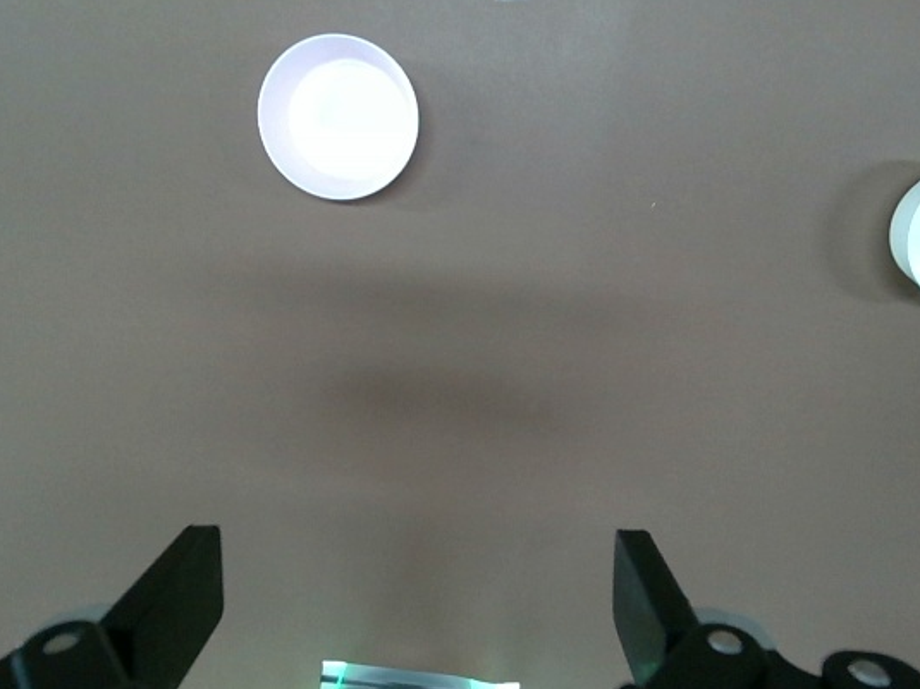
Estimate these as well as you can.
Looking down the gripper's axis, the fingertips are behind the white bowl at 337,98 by 0.381 meters.
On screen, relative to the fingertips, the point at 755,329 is higher.
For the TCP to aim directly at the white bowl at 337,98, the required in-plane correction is 0.090 meters left and 0.182 meters up.
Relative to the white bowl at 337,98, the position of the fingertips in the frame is lower.
